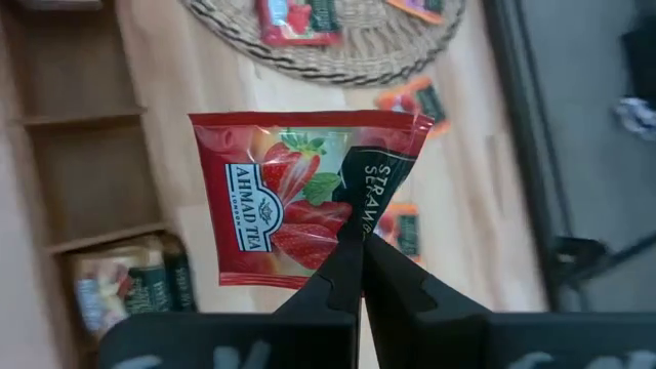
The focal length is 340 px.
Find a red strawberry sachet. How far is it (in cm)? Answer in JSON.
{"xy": [299, 22], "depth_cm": 30.4}
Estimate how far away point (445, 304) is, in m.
0.061
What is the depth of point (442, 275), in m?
0.369
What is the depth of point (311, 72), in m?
0.314
